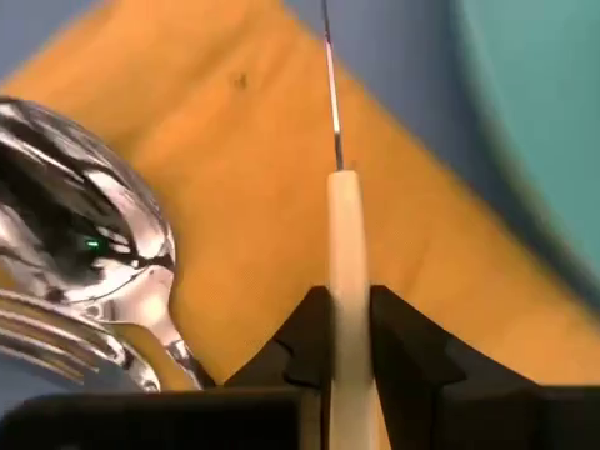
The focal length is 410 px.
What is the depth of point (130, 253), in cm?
10.6
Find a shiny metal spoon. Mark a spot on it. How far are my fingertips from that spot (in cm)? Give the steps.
Where the fingertips would meet: at (345, 300), depth ≈ 11.0 cm
Shiny metal spoon: at (58, 206), depth ≈ 10.3 cm
Forward = object depth - fingertip depth = 10.3 - 11.0 = -0.7 cm
Right of the fingertips ≈ -7.4 cm
Down from the fingertips ≈ -2.5 cm
Distance = √(forward² + right² + down²) = √((-0.7)² + (-7.4)² + (-2.5)²) = 7.8 cm
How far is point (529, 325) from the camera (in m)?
0.125
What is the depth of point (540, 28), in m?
0.131
